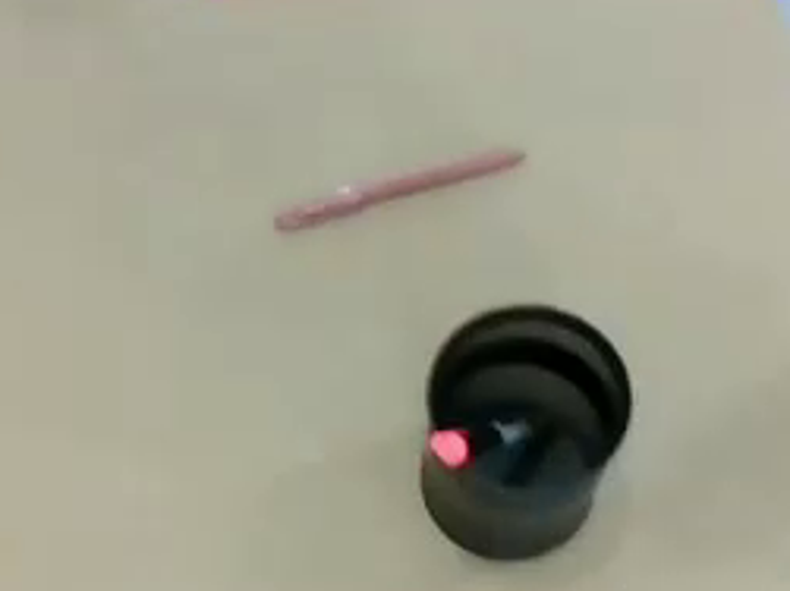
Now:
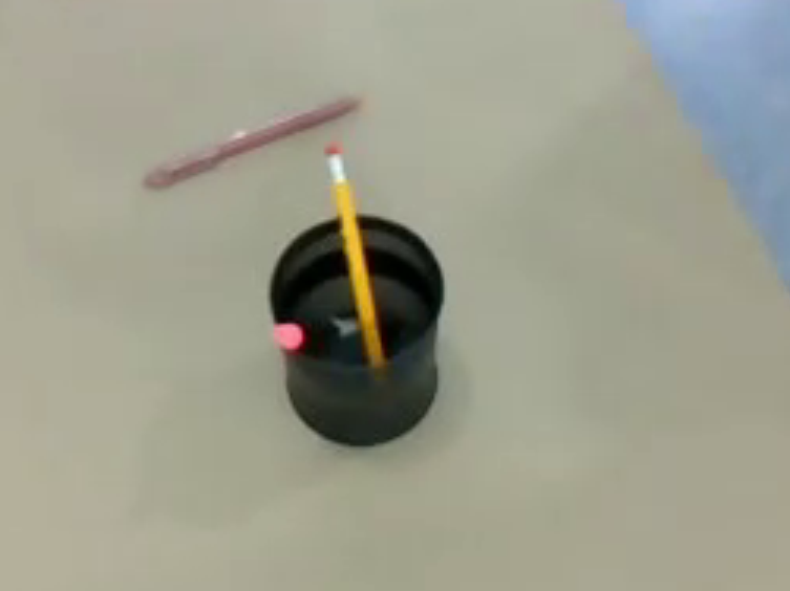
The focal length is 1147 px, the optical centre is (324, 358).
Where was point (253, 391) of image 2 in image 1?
[381, 482]
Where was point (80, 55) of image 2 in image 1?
[210, 64]
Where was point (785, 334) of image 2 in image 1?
out of view
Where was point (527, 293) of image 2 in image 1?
[699, 400]
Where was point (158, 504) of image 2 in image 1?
out of view
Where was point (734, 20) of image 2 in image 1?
out of view
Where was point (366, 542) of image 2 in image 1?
out of view
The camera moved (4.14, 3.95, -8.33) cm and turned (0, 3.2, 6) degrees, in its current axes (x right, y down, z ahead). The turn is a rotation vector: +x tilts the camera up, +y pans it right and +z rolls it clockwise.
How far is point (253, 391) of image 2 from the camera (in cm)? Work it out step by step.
Match in image 1: (381, 482)
Lens distortion: small
With the camera's turn undone = (381, 482) rotated by (0, -3.2, -6) degrees = (330, 479)
Parallax in y = 479 - 391 = 88 px
Pixels from centre = 479 - 358 = 121 px
Depth = (focal length · move down - pixels from centre · move ahead) / parallax = (1147 · 3.95 - 121 · (-8.33)) / 88 = (4530.65 - (-1007.93)) / 88 = 5538.58 / 88 = 62.9 cm
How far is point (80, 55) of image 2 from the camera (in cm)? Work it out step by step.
Match in image 1: (210, 64)
Lens distortion: too large to triangulate
Depth by eye ≈ 73.8 cm
